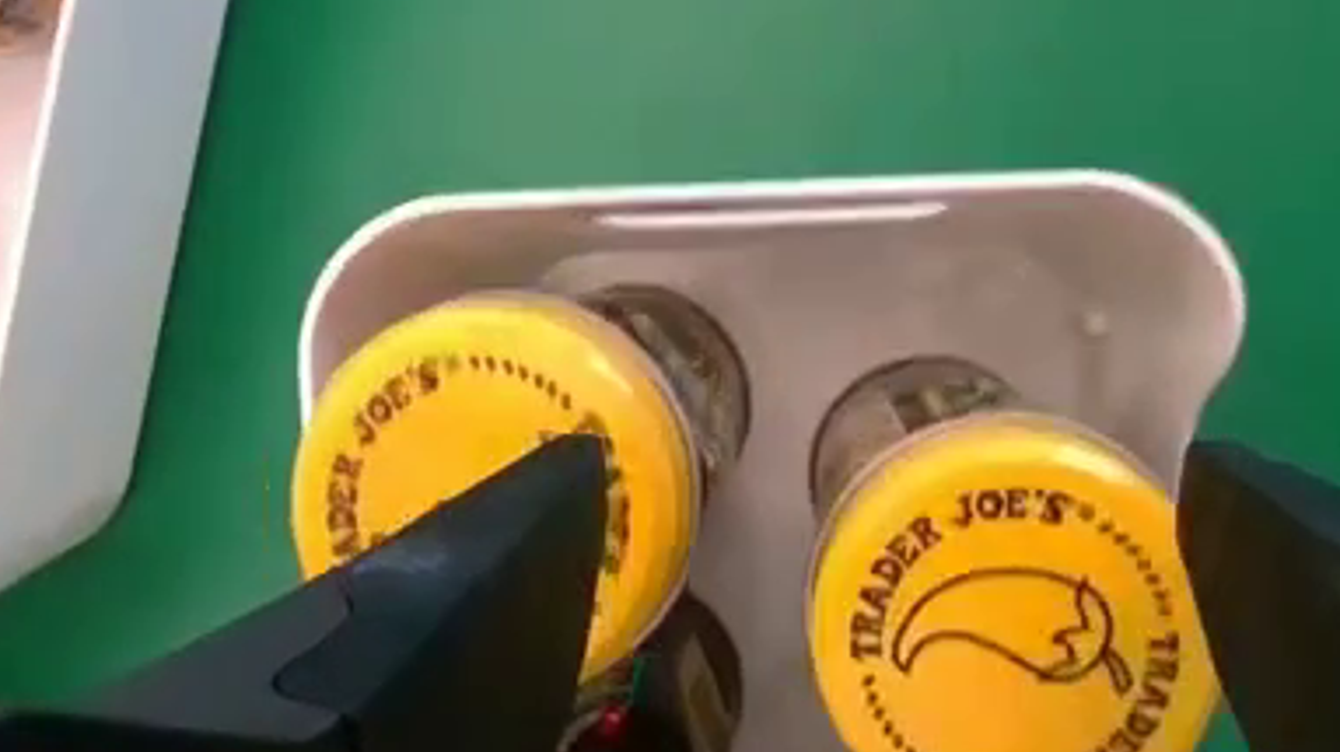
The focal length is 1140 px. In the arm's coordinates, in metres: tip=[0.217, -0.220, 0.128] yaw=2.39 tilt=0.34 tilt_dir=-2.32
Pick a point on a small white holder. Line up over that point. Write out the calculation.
Small white holder: pixel (1131, 299)
Where the gripper would land: (807, 372)
Error right in the image ≈ 0.057 m
Error up in the image ≈ 0.016 m
Image right, in the arm's axes = (cos(yaw), sin(yaw)) = (cos(2.39), sin(2.39)) = (-0.731, 0.683)
Image up, in the arm's axes = (-sin(yaw), cos(yaw)) = (-0.683, -0.731)
Move = error right × image right + error up × image up = 0.057 × (-0.731, 0.683) + 0.016 × (-0.683, -0.731) = (-0.053, 0.027) m
Target = tip + move = (0.217, -0.220) + (-0.053, 0.027) = (0.164, -0.193) m
Distance to move = √((-0.053)² + 0.027²) = 0.059 m
Already lined up (within 0.02 m)? 0.059 ≥ 0.02, so no
